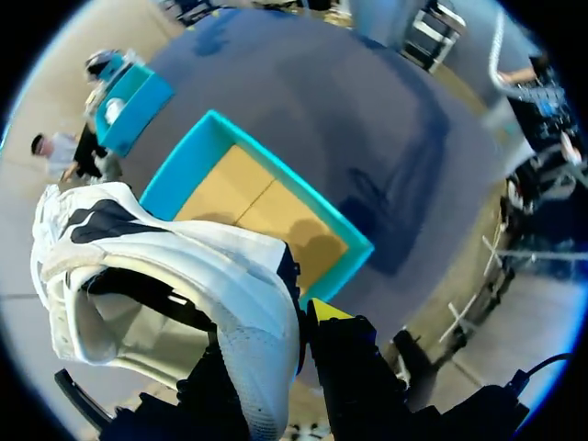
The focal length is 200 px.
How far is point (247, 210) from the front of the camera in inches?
16.30

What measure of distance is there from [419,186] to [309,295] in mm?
345

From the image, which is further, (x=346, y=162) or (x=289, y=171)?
(x=346, y=162)

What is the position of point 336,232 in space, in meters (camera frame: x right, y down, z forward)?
(0.085, 0.015, 0.370)

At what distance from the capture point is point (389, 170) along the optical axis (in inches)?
15.32

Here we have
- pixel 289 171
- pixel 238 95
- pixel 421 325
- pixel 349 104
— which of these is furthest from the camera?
pixel 421 325

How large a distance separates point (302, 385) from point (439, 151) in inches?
27.53

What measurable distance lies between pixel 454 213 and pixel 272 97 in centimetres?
55.8

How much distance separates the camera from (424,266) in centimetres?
36.4

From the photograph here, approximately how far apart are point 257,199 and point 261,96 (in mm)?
296

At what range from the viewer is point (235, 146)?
16.93 inches

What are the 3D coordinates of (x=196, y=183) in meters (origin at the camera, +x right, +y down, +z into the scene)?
(-0.233, -0.100, 0.421)

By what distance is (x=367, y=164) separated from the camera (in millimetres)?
396

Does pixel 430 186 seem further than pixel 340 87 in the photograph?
No

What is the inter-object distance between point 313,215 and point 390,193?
17.8 cm

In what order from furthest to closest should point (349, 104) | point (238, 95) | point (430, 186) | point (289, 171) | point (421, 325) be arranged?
point (421, 325) > point (238, 95) > point (349, 104) > point (430, 186) > point (289, 171)

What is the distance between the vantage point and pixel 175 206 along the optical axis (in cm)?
41.3

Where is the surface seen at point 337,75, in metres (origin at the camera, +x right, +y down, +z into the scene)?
(0.128, -0.423, 0.421)

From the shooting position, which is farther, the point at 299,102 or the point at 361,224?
the point at 299,102

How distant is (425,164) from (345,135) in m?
0.213

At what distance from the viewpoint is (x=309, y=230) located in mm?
396

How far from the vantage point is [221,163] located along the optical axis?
0.431m

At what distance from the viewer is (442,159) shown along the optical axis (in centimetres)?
37.2
